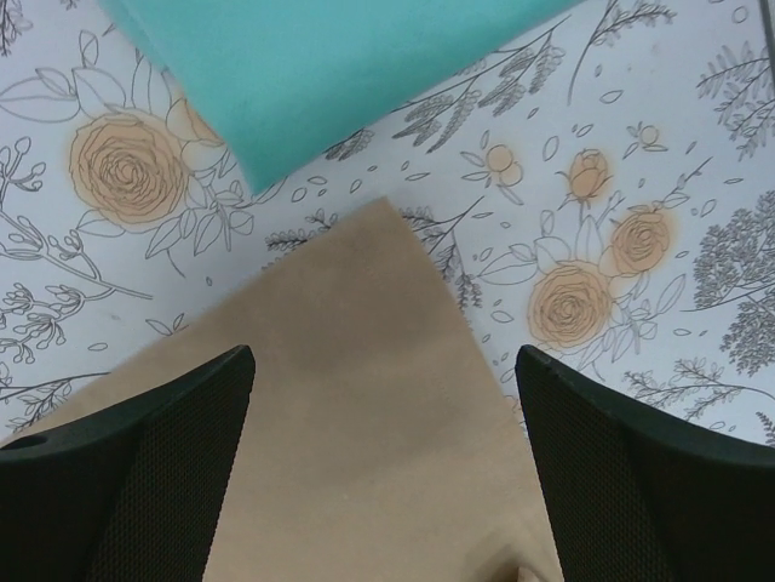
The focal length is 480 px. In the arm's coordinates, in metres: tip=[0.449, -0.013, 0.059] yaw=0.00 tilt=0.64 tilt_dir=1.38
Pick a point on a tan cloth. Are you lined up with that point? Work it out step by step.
Tan cloth: at (383, 467)
Spot straight below the gripper: (368, 316)
Gap right in the image ≈ 0.006 m
Gap up in the image ≈ -0.071 m
Image right, in the arm's axes = (cos(yaw), sin(yaw)) = (cos(0.00), sin(0.00)) = (1.000, 0.000)
Image up, in the arm's axes = (-sin(yaw), cos(yaw)) = (0.000, 1.000)
Move = gap right × image right + gap up × image up = 0.006 × (1.000, 0.000) + (-0.071) × (0.000, 1.000) = (0.006, -0.071) m
Target = tip + move = (0.449, -0.013) + (0.006, -0.071) = (0.455, -0.084) m
Length of the move = √(0.006² + (-0.071)²) = 0.071 m
Lined up (within 0.02 m)? 0.071 ≥ 0.02, so no
